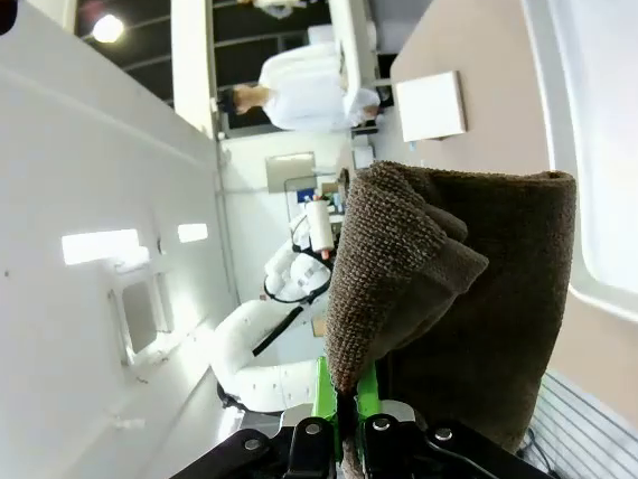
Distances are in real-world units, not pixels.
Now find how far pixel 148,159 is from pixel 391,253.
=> 4.02 m
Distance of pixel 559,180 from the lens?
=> 0.12 m from the camera.
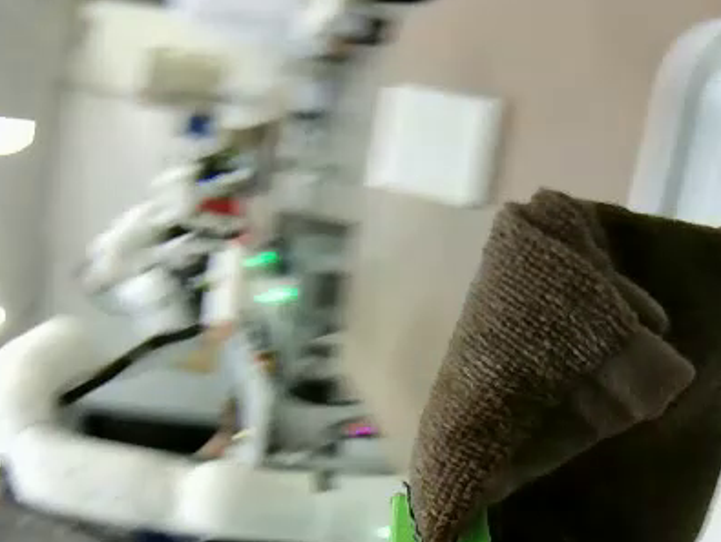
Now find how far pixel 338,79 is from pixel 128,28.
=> 2.35 m
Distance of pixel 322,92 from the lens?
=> 5.49 m from the camera.
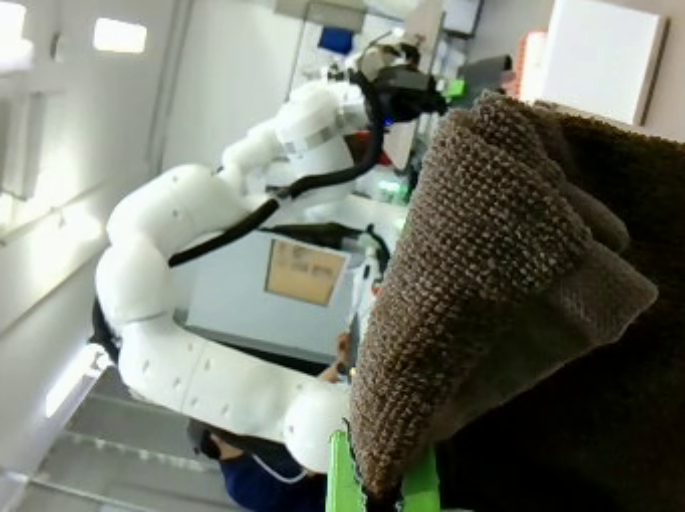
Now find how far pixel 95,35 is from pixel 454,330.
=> 4.45 m
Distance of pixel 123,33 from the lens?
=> 4.55 m from the camera.
